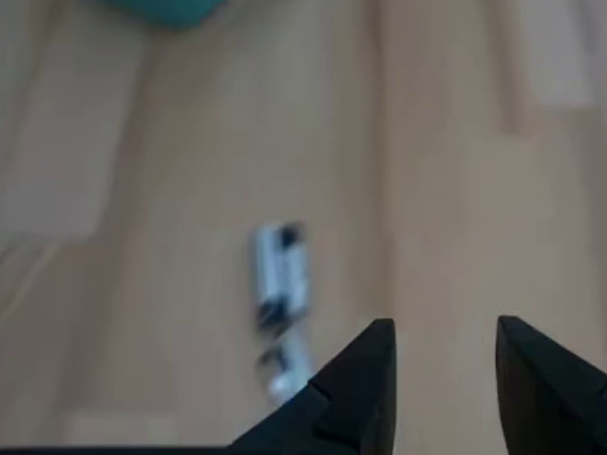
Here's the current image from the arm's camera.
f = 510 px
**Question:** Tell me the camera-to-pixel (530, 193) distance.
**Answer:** 266 mm from the camera.

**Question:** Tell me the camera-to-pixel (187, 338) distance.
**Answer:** 233 mm from the camera.

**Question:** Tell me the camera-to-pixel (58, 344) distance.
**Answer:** 233 mm from the camera.

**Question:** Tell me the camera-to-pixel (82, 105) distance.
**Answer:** 290 mm from the camera.

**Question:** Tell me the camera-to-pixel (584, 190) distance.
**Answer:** 267 mm from the camera.

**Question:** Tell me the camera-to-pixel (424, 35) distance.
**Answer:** 318 mm from the camera.

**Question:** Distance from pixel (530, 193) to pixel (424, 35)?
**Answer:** Best guess: 124 mm.

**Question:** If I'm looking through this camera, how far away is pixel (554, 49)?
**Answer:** The depth is 316 mm.

